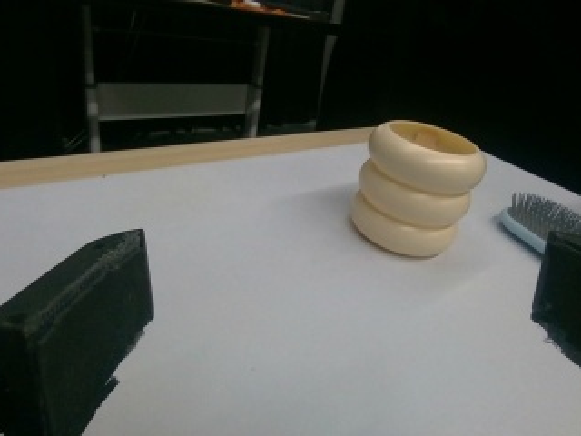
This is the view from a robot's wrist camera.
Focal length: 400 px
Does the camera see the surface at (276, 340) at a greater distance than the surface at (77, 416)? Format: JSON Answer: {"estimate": true}
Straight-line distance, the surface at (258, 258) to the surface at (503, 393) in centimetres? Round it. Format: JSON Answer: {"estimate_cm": 19}
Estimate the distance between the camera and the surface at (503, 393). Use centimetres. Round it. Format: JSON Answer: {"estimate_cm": 25}
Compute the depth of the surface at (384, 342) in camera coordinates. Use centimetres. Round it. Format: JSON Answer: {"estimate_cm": 26}
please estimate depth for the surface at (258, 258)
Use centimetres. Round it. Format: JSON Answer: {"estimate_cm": 32}
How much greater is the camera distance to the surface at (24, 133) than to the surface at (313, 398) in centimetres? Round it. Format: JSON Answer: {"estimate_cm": 104}
